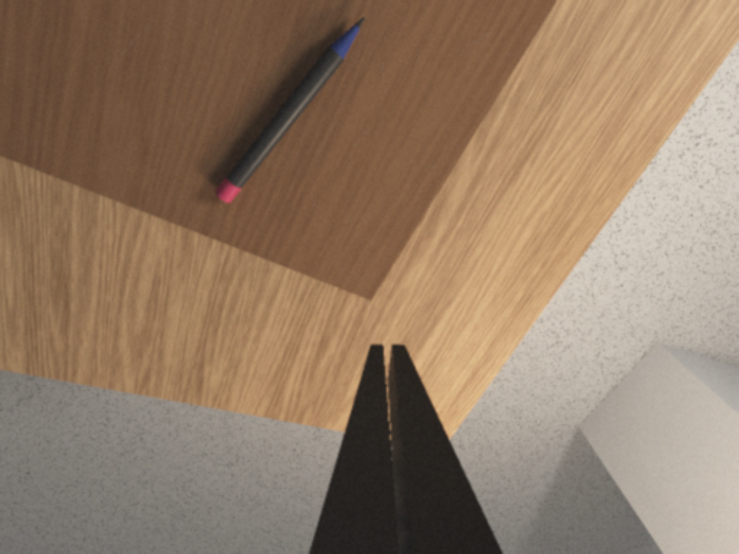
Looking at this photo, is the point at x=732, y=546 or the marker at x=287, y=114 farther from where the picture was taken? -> the point at x=732, y=546
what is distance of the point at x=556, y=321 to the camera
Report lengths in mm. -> approx. 1338 mm
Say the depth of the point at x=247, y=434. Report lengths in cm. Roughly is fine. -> approx. 148 cm
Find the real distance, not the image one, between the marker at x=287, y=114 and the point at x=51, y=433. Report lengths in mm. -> approx. 1689 mm
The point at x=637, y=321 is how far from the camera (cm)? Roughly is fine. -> approx. 137 cm
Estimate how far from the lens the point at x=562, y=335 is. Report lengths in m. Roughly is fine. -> approx. 1.37 m
